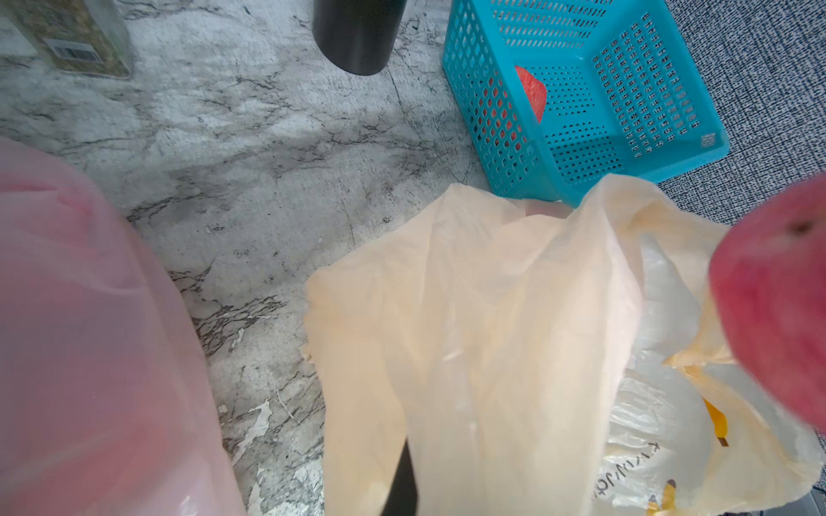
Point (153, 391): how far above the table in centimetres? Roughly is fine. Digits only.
8
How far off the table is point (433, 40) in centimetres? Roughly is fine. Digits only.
0
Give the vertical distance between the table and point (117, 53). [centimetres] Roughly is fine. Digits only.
2
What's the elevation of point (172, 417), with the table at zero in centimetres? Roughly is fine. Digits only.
8
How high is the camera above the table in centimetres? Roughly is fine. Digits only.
24
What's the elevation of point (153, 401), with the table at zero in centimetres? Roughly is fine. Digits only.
8
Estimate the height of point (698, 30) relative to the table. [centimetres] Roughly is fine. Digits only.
10
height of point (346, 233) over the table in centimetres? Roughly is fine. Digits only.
0
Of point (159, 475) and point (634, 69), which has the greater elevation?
point (159, 475)
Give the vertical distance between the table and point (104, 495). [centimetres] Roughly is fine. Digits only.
10
